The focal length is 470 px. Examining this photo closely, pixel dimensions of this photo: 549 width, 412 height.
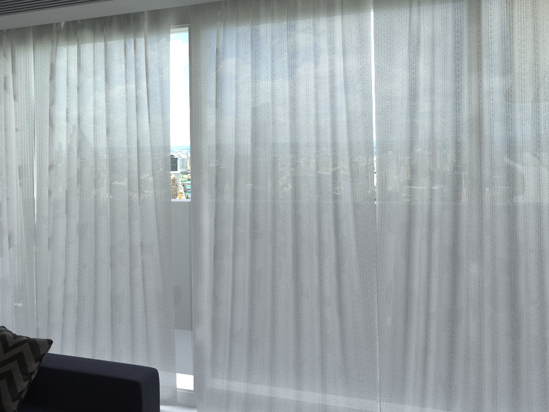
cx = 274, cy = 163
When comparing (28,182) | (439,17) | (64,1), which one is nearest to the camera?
(439,17)

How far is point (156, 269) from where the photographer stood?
3112mm

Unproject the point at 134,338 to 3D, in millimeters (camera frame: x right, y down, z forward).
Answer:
(-924, 1150, 3122)

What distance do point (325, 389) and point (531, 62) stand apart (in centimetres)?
206

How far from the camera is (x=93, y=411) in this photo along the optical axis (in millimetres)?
2456

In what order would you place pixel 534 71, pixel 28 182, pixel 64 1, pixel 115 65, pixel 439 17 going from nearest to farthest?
1. pixel 534 71
2. pixel 439 17
3. pixel 64 1
4. pixel 115 65
5. pixel 28 182

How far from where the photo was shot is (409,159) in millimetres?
2482

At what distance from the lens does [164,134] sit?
3.05 metres

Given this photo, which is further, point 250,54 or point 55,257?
point 55,257

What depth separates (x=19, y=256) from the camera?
3440 millimetres

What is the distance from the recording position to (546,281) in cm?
235

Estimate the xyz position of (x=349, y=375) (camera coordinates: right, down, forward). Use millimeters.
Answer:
(414, 1170, 2621)

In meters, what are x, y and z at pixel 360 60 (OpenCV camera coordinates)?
(0.47, -0.57, 2.61)

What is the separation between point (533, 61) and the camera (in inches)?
92.3

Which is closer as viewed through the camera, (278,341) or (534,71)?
(534,71)

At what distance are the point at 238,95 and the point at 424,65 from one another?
107 cm

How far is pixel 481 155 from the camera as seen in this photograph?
2.42 m

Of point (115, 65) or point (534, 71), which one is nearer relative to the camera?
point (534, 71)

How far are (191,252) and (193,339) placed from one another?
0.56 metres

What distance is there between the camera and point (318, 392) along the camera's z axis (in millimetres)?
2704

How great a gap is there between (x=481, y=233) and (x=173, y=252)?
1902 mm

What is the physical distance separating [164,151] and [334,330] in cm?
151

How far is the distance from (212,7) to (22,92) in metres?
1.60
